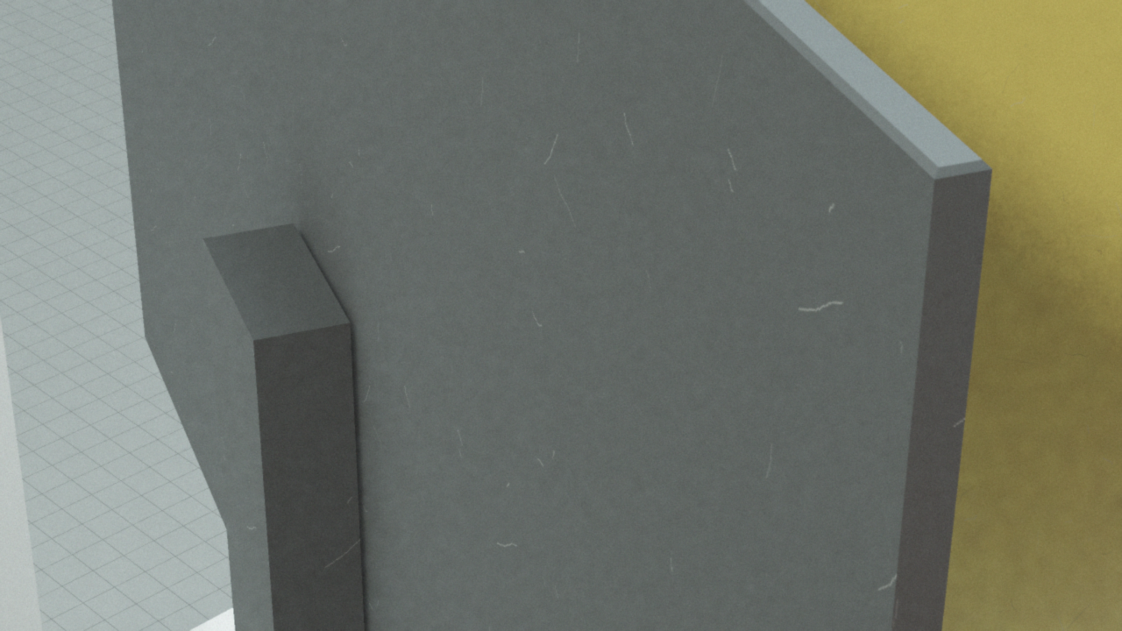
From the viewpoint of this photo, the spot at (60, 471) is 250 centimeters away.
Measured from the camera, the spot at (185, 356) is 89 centimeters away.
Between the spot at (870, 24) and the spot at (401, 400), the one that comes first in depth is the spot at (401, 400).
From the viewpoint of this photo, the spot at (206, 404) is 86 centimeters away.
The distance between the lens and the spot at (1014, 223) is 66 centimeters.
The distance between the lens and the spot at (151, 290) is 94 centimeters.
Measured point to point, the spot at (185, 356) and the spot at (401, 400) are 32 centimeters apart.
